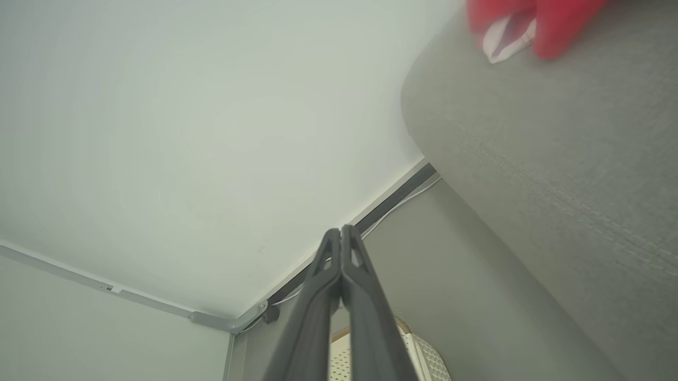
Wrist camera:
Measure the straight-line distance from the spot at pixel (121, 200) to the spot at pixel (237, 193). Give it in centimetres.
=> The real-world distance between the spot at pixel (121, 200) and the spot at pixel (237, 193) is approximately 29cm.
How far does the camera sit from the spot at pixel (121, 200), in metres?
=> From the viewpoint of this photo, the spot at pixel (121, 200) is 0.66m away.
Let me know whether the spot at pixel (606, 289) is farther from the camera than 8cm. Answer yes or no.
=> Yes
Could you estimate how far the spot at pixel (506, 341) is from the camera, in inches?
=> The depth of the spot at pixel (506, 341) is 17in.
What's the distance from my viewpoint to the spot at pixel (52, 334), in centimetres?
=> Measured from the camera, the spot at pixel (52, 334) is 63cm away.
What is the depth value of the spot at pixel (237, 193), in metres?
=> The depth of the spot at pixel (237, 193) is 0.71m.
